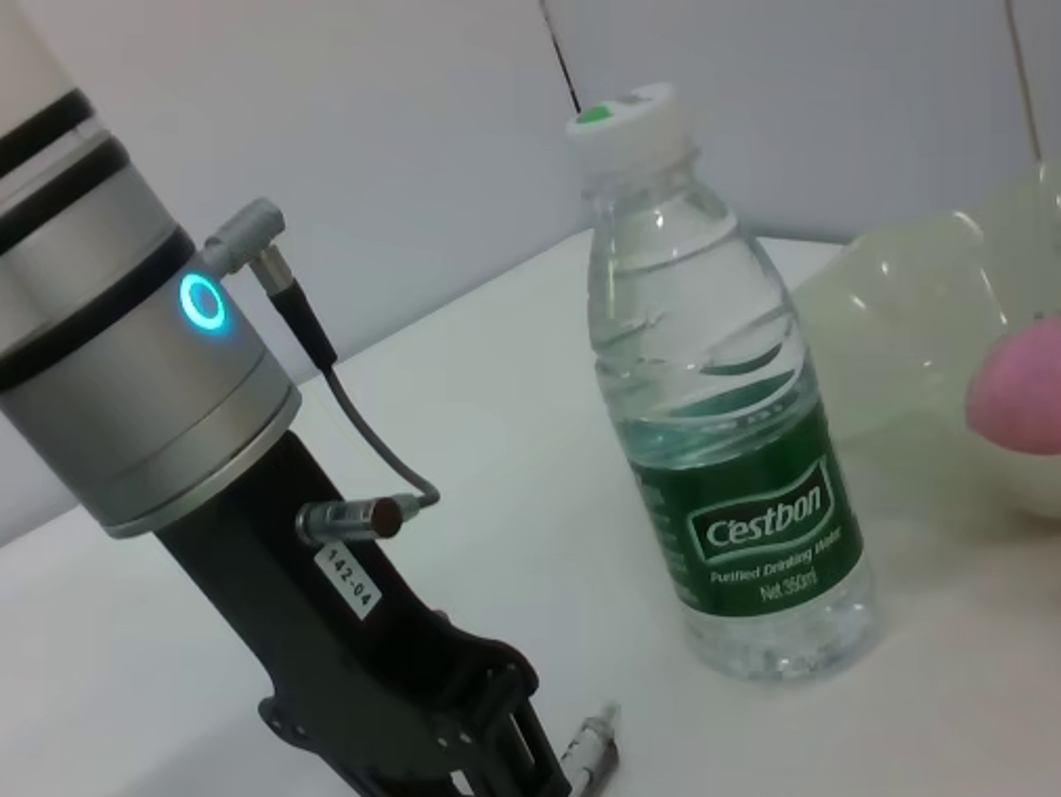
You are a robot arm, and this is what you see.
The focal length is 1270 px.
<question>If you pull the bottle at (705,376) toward the centre of the photo, on which side of it are you, right or left?</question>
<answer>left</answer>
<question>Which way should the bottle at (705,376) slide to get closer to the centre of the photo, left or right?</question>
<answer>left</answer>
